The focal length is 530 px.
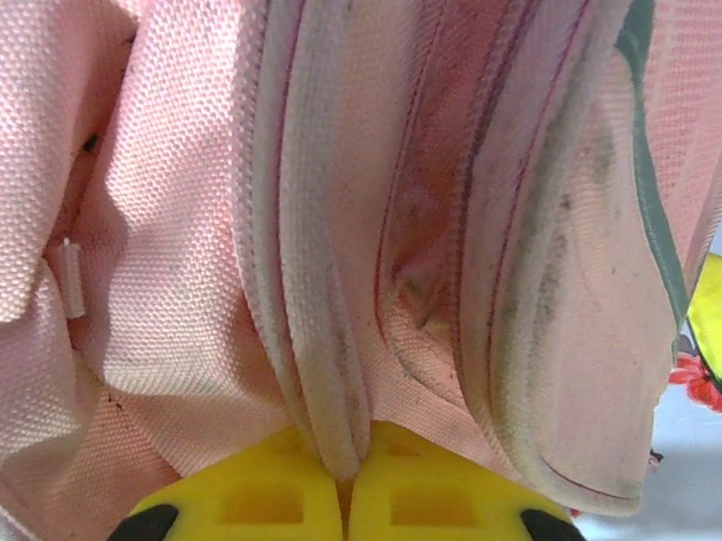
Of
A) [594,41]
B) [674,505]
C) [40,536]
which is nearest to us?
[594,41]

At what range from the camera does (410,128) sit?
0.075m

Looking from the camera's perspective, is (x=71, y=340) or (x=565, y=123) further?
(x=71, y=340)

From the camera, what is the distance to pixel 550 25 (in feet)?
0.201

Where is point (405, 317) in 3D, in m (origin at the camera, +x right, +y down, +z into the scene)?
(0.007, 0.008, 0.088)

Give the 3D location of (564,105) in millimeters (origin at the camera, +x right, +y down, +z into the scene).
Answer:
(24, -20, 62)

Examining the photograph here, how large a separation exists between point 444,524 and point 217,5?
0.237ft

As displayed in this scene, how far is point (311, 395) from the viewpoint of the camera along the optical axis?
2.83 inches

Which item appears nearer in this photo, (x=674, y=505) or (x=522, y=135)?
(x=522, y=135)

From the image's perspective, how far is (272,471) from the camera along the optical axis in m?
0.073

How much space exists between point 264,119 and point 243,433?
0.057 metres

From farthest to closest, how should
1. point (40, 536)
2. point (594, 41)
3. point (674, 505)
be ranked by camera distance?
1. point (674, 505)
2. point (40, 536)
3. point (594, 41)

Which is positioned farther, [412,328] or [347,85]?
[412,328]

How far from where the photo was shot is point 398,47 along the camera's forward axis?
0.066 meters

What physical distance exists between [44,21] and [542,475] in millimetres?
99

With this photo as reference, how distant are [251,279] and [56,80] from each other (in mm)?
36

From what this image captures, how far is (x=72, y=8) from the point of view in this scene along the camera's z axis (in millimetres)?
62

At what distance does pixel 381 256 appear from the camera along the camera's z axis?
8.1 centimetres

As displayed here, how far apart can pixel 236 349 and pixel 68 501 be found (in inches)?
1.55

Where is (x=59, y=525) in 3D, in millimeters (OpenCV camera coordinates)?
(-49, 41, 83)

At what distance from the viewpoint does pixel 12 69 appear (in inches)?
2.42

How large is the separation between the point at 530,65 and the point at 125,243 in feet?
0.201

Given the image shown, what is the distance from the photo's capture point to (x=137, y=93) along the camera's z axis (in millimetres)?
68
